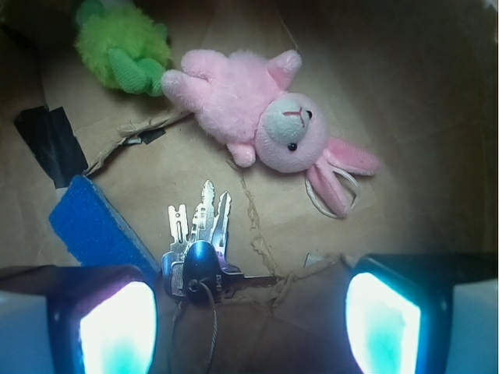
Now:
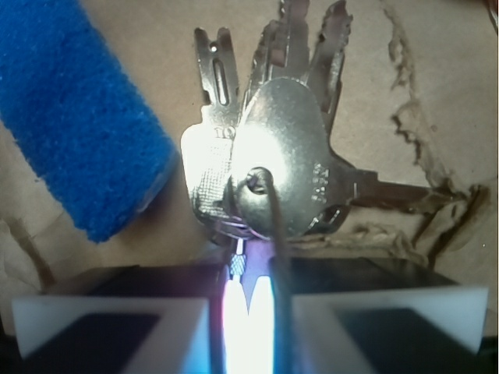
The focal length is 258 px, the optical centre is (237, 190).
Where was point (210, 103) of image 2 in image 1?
[174, 242]
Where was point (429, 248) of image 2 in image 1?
[271, 301]
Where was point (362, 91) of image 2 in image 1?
[237, 232]
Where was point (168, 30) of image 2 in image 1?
[151, 206]
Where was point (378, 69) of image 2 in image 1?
[243, 221]
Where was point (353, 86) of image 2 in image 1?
[233, 230]
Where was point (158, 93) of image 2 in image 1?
[148, 235]
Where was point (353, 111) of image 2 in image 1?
[233, 241]
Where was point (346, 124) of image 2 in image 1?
[231, 247]
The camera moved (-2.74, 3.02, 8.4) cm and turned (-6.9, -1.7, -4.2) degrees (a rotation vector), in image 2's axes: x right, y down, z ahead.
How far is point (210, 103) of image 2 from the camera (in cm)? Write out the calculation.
In image 1: (174, 242)
Lens distortion: small
Corrected for the turn = (174, 242) rotated by (6.9, 1.7, 4.2) degrees = (181, 206)
Parallax in y = 206 - 103 = 103 px
Pixels from centre = 206 - 190 = 16 px
Depth = (focal length * move down - pixels from centre * move ahead) / parallax = (258 * 3.02 - 16 * 8.4) / 103 = (779.16 - 134.4) / 103 = 644.76 / 103 = 6.3 cm
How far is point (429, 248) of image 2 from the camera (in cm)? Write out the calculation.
In image 1: (271, 301)
Lens distortion: too large to triangulate
Estimated depth: about 5.9 cm
